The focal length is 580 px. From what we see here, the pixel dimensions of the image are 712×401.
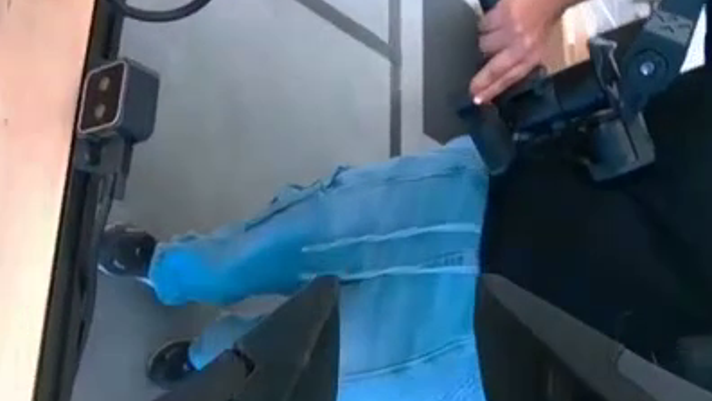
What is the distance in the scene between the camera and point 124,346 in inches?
47.62

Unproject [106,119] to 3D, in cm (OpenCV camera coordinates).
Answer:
(-15.0, -4.9, 35.2)

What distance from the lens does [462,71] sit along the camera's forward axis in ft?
8.826

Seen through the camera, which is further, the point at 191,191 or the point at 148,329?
the point at 191,191

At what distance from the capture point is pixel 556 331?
0.265 feet

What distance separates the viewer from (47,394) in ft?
1.131

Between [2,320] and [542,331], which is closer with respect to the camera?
[542,331]

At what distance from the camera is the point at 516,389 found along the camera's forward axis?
0.085m

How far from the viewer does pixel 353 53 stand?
6.756ft

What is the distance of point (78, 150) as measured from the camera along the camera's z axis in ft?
1.237

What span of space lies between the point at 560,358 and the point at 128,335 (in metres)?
1.281

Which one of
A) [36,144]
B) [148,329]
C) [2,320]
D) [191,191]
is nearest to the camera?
[2,320]

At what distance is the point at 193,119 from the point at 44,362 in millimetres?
1201

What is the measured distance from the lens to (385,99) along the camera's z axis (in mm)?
2167

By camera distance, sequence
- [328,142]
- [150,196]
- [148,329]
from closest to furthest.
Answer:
[148,329] → [150,196] → [328,142]

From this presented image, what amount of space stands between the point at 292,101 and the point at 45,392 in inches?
58.61

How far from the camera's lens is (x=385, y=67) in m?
2.199

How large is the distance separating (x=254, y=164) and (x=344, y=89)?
518 millimetres

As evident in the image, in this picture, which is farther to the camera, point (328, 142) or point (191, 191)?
point (328, 142)

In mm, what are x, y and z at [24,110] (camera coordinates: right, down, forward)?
(-204, -55, 358)

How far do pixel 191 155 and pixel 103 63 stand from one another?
108.6 cm

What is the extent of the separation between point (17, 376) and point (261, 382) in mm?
337

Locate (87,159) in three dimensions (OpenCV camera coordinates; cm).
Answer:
(-17.3, -2.7, 37.6)
